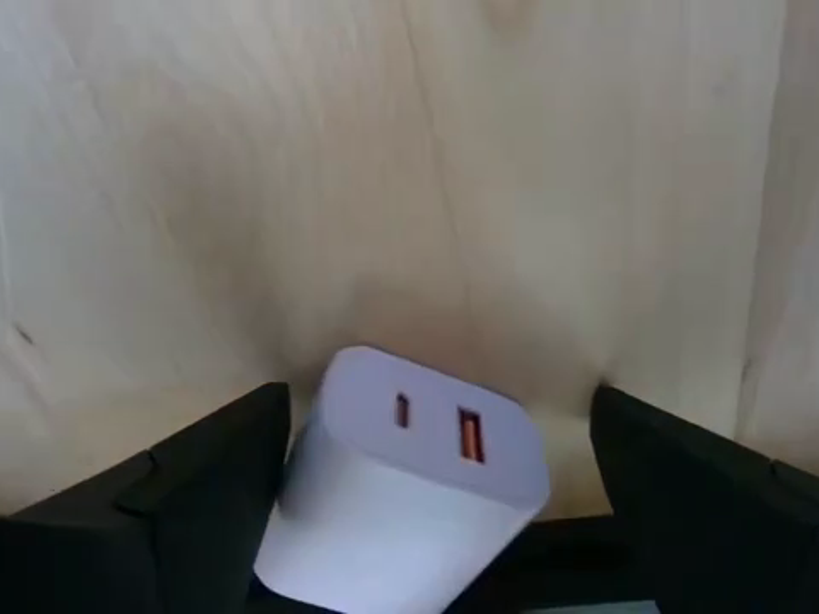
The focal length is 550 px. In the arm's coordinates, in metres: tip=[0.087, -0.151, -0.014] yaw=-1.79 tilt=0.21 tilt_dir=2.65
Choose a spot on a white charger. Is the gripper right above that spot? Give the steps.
White charger: at (408, 486)
Spot straight below the gripper: (438, 408)
Error right in the picture ~ -0.006 m
Error up in the picture ~ 0.005 m (measured in the arm's xy plane; from this camera angle, the point appears below the landing spot)
Picture right, in the arm's axes = (cos(yaw), sin(yaw)) = (cos(-1.79), sin(-1.79)) = (-0.217, -0.976)
Picture up, in the arm's axes = (-sin(yaw), cos(yaw)) = (0.976, -0.217)
Move = error right * picture right + error up * picture up = -0.006 * (-0.217, -0.976) + 0.005 * (0.976, -0.217) = (0.006, 0.005) m
Goal = tip + move = (0.087, -0.151) + (0.006, 0.005) = (0.093, -0.146) m
Length of the move = sqrt(0.006**2 + 0.005**2) = 0.008 m
Lined up (within 0.02 m)? 0.008 < 0.02, so yes
